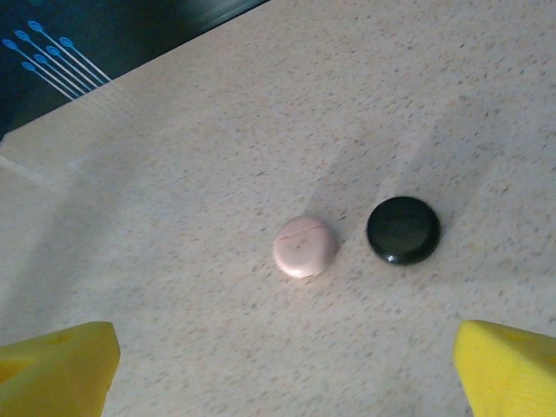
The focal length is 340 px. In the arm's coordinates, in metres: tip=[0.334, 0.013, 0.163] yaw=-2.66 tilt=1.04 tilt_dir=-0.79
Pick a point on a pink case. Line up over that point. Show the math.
Pink case: pixel (304, 247)
Going straight down, the gripper lands at: (395, 373)
Offset right in the picture ≈ -0.049 m
Offset up in the picture ≈ 0.089 m
Picture right, in the arm's axes = (cos(yaw), sin(yaw)) = (cos(-2.66), sin(-2.66)) = (-0.886, -0.463)
Picture up, in the arm's axes = (-sin(yaw), cos(yaw)) = (0.463, -0.886)
Move = offset right × picture right + offset up × picture up = -0.049 × (-0.886, -0.463) + 0.089 × (0.463, -0.886) = (0.085, -0.056) m
Target = tip + move = (0.334, 0.013) + (0.085, -0.056) = (0.419, -0.043) m
Distance to move = √(0.085² + (-0.056)²) = 0.102 m
Lined up to begin with (within 0.02 m)? 0.102 ≥ 0.02, so no
